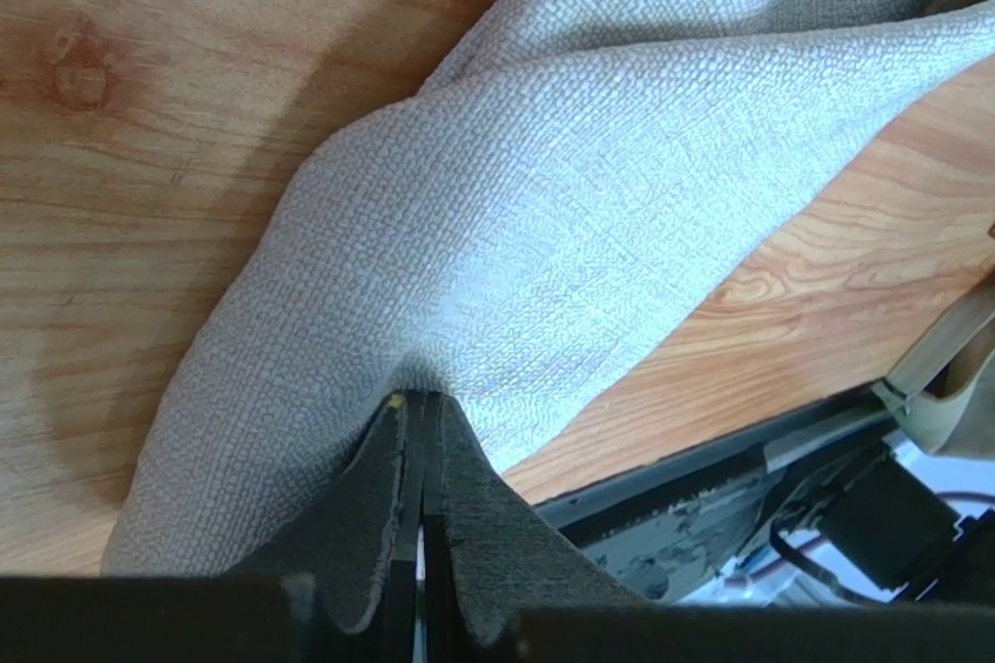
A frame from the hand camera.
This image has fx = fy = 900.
The cloth near (x=515, y=223) has a depth from the camera of 4.7in.
The cloth near (x=515, y=223) lies to the gripper's right.
